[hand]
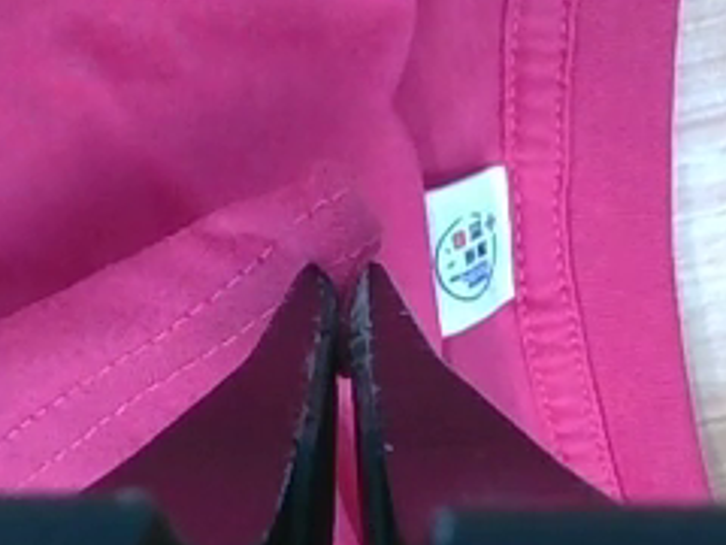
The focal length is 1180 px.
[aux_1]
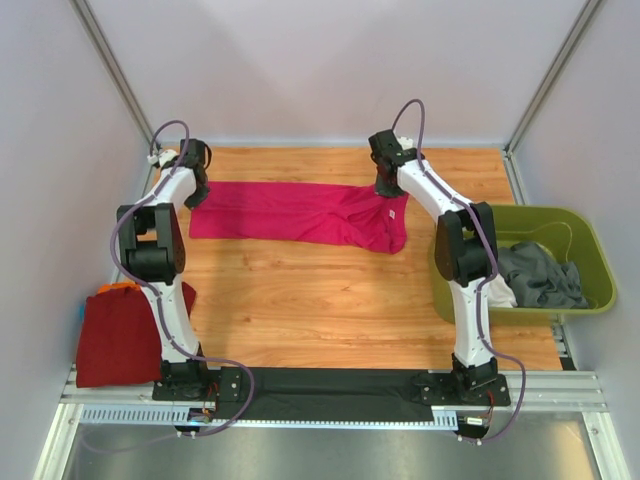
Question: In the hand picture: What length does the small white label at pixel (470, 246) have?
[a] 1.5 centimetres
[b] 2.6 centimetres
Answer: b

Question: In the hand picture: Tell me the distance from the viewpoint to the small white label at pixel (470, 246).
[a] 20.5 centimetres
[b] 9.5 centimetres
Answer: a

